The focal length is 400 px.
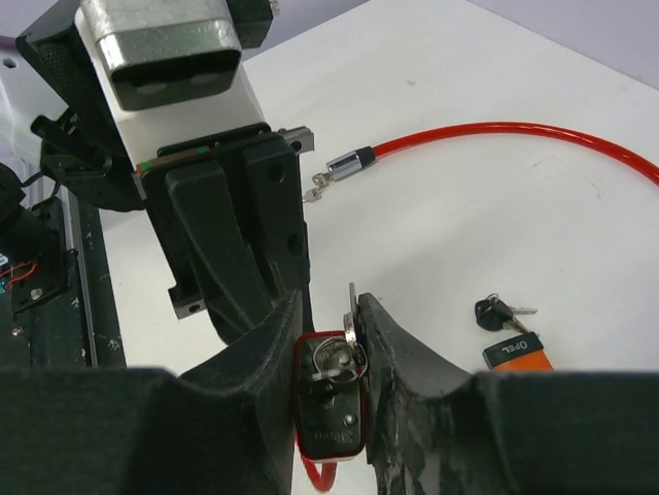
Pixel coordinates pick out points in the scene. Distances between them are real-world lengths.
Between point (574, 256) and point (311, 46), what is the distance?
56.7cm

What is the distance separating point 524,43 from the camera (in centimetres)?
59.4

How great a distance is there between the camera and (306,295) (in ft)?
0.60

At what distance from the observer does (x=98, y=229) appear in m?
0.57

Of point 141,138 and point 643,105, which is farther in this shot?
point 643,105

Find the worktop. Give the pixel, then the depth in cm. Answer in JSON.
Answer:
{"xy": [463, 237], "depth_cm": 42.7}

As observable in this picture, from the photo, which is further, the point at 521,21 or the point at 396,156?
the point at 521,21

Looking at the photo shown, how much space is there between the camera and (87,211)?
1.944ft

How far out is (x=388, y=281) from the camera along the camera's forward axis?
41.7 cm

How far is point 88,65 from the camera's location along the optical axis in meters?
0.18

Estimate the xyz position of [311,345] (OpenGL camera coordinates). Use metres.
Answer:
(-0.006, -0.027, -0.116)

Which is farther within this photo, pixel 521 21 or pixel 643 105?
pixel 521 21

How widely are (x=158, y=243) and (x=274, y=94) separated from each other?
31.1 cm

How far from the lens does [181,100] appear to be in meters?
0.15

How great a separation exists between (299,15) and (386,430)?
0.88 m

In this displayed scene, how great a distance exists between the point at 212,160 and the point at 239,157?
11 millimetres

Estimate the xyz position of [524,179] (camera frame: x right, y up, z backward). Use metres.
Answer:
(0.216, 0.082, -0.453)

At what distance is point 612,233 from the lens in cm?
39.3
